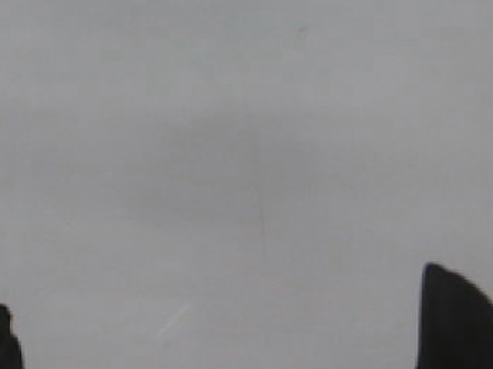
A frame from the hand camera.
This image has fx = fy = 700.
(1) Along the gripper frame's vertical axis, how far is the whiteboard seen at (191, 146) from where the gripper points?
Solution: down: 3.8 centimeters
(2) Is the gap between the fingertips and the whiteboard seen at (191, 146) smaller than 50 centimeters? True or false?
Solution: true
